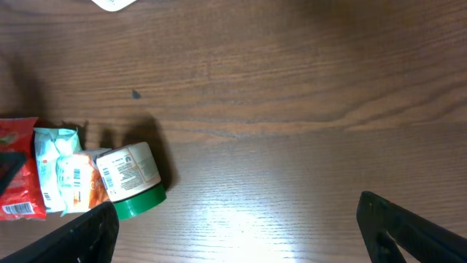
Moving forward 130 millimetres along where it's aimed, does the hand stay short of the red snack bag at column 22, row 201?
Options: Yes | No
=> Yes
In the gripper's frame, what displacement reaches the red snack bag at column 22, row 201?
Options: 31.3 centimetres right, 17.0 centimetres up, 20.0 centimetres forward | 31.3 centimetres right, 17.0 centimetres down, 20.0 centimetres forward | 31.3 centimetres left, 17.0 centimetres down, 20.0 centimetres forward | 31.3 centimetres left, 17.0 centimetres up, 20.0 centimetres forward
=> 31.3 centimetres left, 17.0 centimetres down, 20.0 centimetres forward
